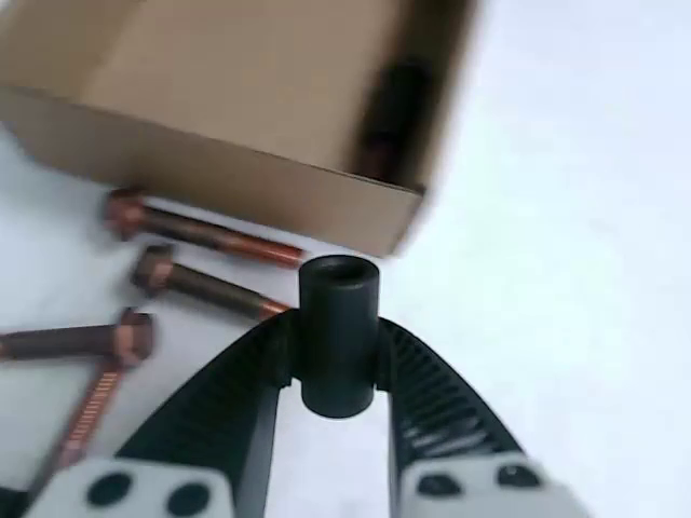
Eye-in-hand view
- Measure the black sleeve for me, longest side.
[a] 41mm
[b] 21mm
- [a] 41mm
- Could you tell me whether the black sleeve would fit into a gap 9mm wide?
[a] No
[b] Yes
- [a] No
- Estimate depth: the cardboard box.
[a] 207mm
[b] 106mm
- [a] 207mm
